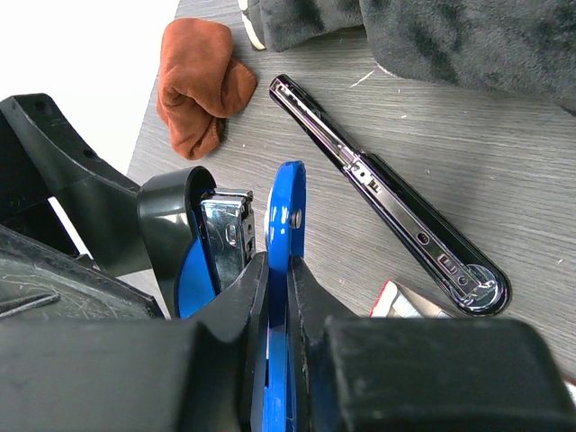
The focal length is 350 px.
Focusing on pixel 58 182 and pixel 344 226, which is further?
pixel 344 226

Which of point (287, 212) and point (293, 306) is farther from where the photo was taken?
point (287, 212)

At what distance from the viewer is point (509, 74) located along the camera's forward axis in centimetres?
14.9

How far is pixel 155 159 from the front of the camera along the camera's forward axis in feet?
1.850

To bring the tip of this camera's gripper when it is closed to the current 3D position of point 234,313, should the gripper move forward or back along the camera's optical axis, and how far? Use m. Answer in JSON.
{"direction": "back", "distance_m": 0.065}

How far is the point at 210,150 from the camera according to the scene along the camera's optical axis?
446mm

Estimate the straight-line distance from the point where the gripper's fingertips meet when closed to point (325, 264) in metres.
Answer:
0.177

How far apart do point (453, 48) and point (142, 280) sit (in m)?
0.496

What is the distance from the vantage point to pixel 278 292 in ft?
0.398

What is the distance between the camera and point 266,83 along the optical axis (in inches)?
16.25

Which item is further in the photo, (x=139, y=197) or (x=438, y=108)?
(x=438, y=108)

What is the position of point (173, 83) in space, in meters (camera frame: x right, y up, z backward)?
(-0.115, 0.143, -0.368)

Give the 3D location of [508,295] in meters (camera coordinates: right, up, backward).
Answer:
(0.142, -0.047, -0.220)

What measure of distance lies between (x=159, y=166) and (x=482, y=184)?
456 mm

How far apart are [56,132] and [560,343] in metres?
0.297

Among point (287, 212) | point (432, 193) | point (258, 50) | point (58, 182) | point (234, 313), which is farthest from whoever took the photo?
point (258, 50)

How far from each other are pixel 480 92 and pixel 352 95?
11.1 centimetres

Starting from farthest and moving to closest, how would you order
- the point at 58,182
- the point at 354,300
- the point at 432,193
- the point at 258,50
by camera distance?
the point at 258,50 > the point at 354,300 > the point at 432,193 > the point at 58,182

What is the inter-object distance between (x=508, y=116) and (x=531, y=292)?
0.388 feet

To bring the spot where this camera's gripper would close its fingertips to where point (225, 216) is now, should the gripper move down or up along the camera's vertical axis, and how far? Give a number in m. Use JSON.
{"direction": "up", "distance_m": 0.019}

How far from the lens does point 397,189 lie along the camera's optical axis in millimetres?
266

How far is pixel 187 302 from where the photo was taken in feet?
0.476

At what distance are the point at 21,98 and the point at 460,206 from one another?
269 mm

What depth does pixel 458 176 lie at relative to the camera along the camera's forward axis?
10.09 inches

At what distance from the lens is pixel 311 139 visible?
0.325 meters

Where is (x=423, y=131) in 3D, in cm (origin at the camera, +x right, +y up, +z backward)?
(11.1, 7.0, -27.9)

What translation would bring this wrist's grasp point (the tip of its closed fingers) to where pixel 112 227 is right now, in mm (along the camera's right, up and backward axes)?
(-82, 14, -25)
